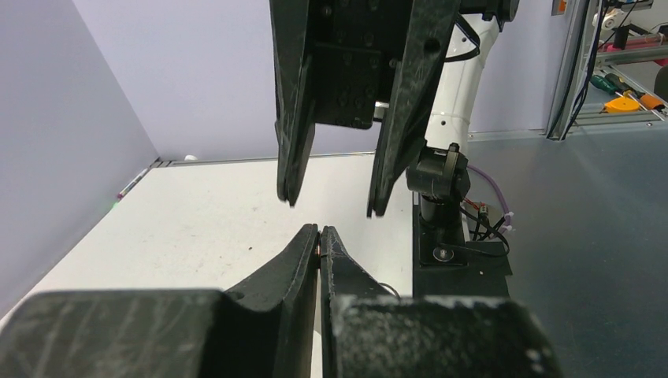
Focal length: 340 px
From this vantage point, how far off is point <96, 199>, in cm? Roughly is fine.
82 centimeters

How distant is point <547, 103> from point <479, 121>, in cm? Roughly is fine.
13 centimeters

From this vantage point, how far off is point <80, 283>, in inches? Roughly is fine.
25 inches

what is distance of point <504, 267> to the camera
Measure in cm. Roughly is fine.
49 centimeters

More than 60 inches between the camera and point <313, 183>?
no

